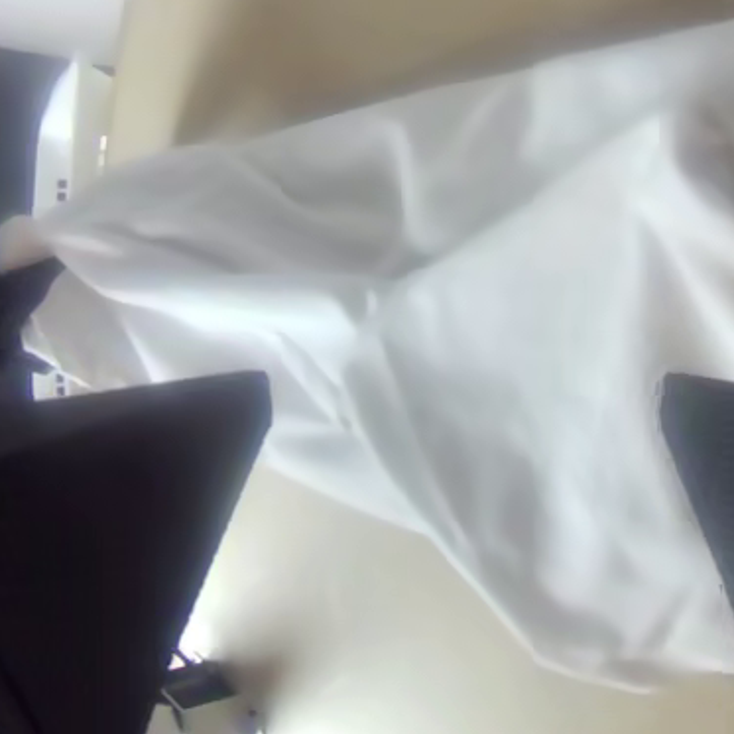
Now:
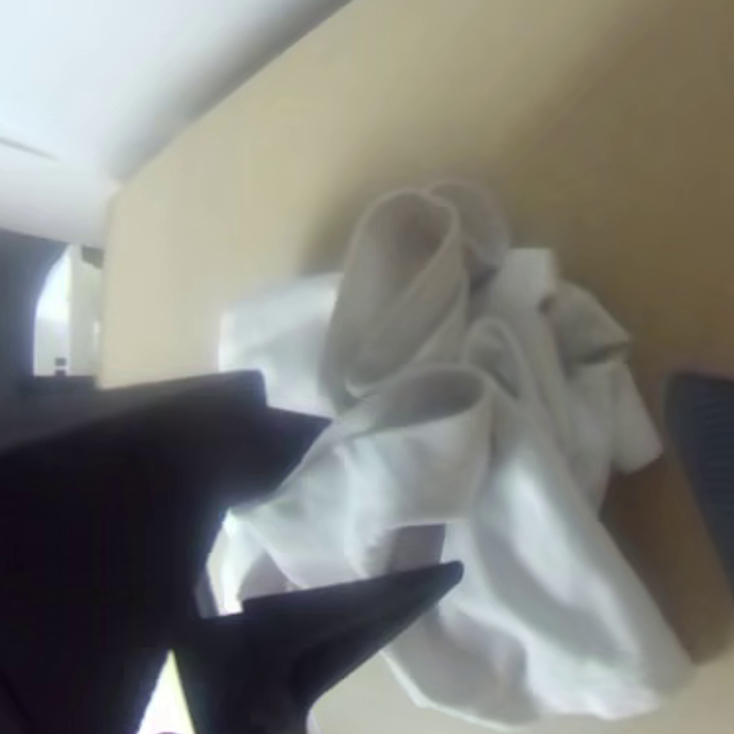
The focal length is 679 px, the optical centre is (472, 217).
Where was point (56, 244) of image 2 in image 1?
[62, 59]
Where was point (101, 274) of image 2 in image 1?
[111, 83]
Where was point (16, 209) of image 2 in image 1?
[22, 24]
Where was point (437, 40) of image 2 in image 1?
out of view
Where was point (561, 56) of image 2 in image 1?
out of view
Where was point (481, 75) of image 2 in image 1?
out of view
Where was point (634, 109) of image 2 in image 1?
out of view
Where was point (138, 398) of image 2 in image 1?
on the gripper
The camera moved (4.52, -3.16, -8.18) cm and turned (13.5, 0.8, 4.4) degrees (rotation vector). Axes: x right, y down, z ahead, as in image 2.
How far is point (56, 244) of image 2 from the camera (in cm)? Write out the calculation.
In image 1: (62, 59)
Lens distortion: too large to triangulate
Depth ≈ 155.8 cm
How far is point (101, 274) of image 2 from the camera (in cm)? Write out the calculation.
In image 1: (111, 83)
Lens distortion: too large to triangulate
Depth ≈ 75.4 cm
